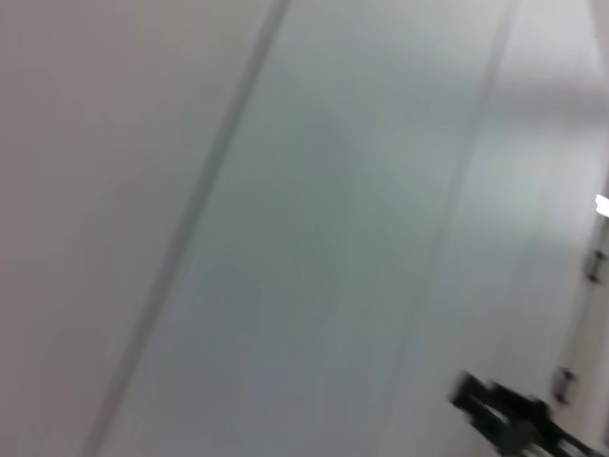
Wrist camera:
point x=334, y=70/point x=410, y=342 closer to camera: Point x=334, y=70
estimated 3D distance, point x=334, y=70 to point x=79, y=149: 0.235 meters
point x=373, y=215/point x=79, y=149 farther from lens: Point x=373, y=215
camera proximity point x=16, y=244 vs point x=518, y=30: Point x=16, y=244
point x=214, y=145 camera range: 0.399 meters
real distance point x=16, y=244 to point x=518, y=30: 0.704 meters
distance from point x=373, y=215 to point x=214, y=145: 0.216 meters
